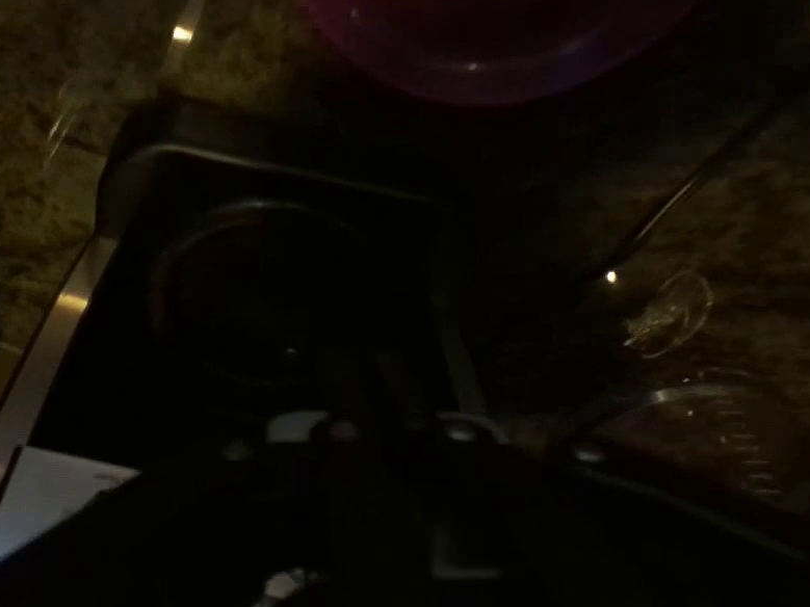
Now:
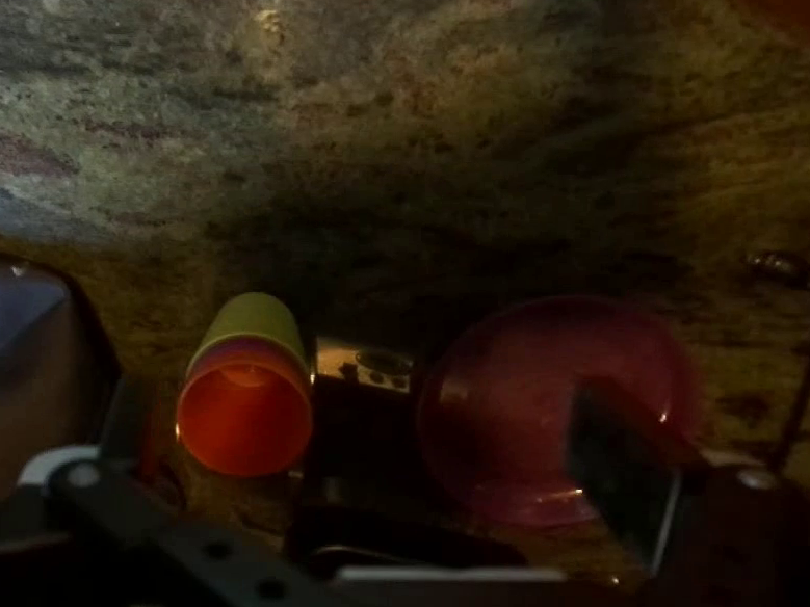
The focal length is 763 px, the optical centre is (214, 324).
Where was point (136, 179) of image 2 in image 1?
out of view
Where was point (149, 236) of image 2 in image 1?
out of view
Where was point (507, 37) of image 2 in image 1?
out of view
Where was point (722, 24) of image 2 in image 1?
out of view
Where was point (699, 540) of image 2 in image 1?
on the gripper
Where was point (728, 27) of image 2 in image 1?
out of view
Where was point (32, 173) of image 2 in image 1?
out of view
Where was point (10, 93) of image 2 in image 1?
out of view
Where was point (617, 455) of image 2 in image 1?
on the gripper
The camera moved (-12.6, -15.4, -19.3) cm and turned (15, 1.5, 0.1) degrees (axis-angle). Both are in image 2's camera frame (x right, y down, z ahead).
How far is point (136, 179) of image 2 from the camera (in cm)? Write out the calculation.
Match in image 1: out of view, so can't triangulate
Depth by eye ~ 50.3 cm
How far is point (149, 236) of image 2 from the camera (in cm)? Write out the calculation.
Match in image 1: out of view, so can't triangulate
Depth by eye ~ 51.9 cm
